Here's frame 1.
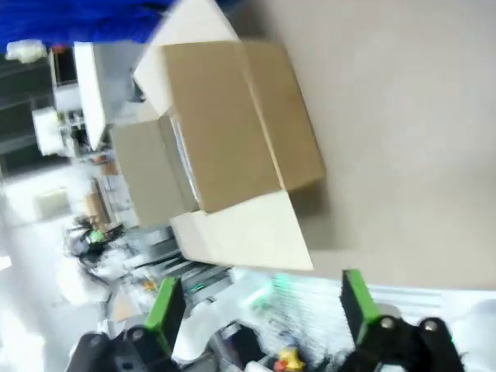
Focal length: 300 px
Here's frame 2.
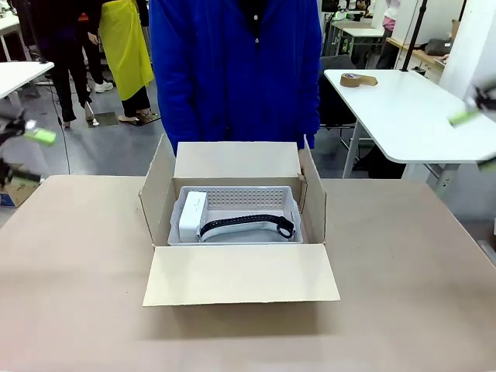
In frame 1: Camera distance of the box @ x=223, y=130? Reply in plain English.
The image puts the box @ x=223, y=130 at a depth of 38.5cm.
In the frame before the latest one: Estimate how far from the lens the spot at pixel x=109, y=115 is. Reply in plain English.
The spot at pixel x=109, y=115 has a depth from the camera of 159.0cm.
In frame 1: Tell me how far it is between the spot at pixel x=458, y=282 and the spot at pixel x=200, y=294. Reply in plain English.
Between the spot at pixel x=458, y=282 and the spot at pixel x=200, y=294, the distance is 241.3cm.
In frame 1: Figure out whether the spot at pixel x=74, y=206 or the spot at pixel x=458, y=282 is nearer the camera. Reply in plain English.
Between the spot at pixel x=458, y=282 and the spot at pixel x=74, y=206, the one closer to the camera is the spot at pixel x=458, y=282.
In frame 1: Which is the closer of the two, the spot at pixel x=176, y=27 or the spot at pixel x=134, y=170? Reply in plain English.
Between the spot at pixel x=134, y=170 and the spot at pixel x=176, y=27, the nearer to the camera turns out to be the spot at pixel x=176, y=27.
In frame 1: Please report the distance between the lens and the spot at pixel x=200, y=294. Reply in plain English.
The distance between the camera and the spot at pixel x=200, y=294 comes out to 248.8cm.
